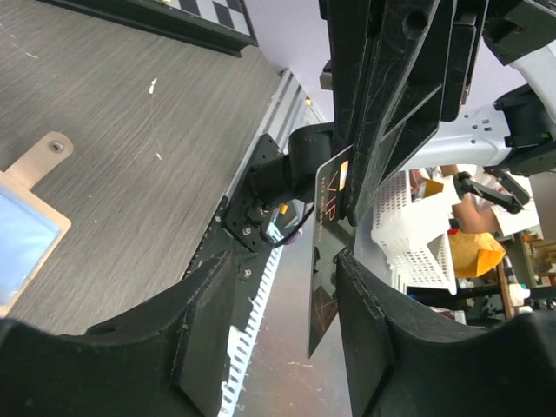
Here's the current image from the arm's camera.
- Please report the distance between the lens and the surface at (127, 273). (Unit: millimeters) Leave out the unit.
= 360
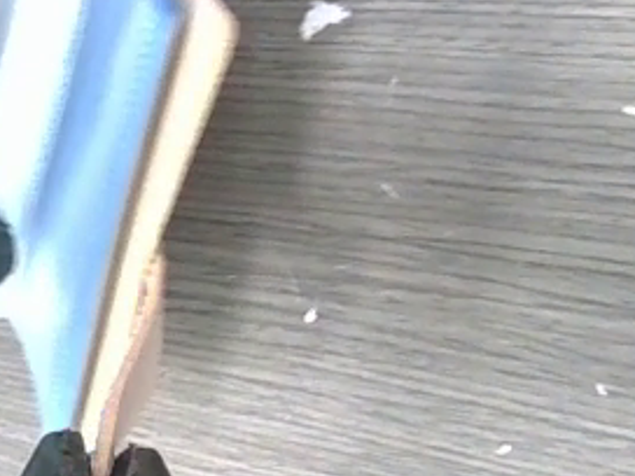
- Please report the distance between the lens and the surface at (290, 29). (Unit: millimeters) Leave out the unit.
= 218
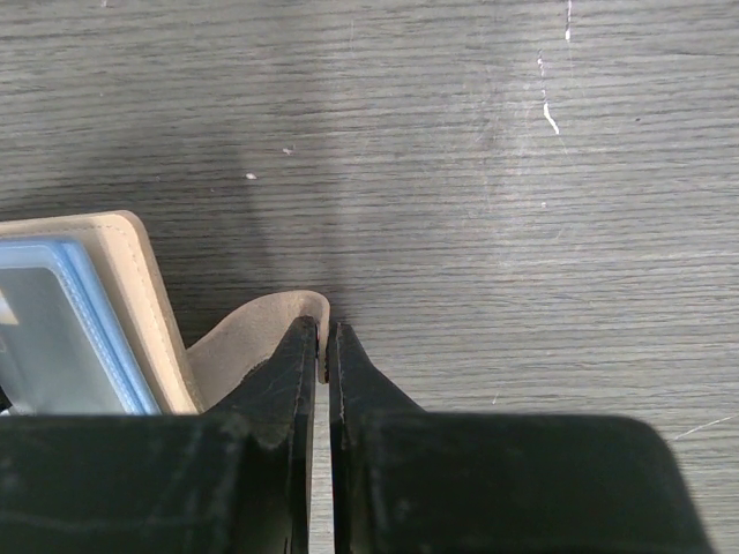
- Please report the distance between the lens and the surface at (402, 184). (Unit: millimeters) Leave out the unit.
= 134
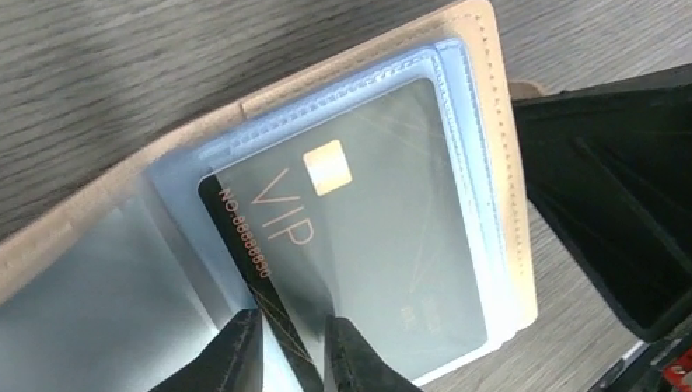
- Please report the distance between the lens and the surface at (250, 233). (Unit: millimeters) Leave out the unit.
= 131
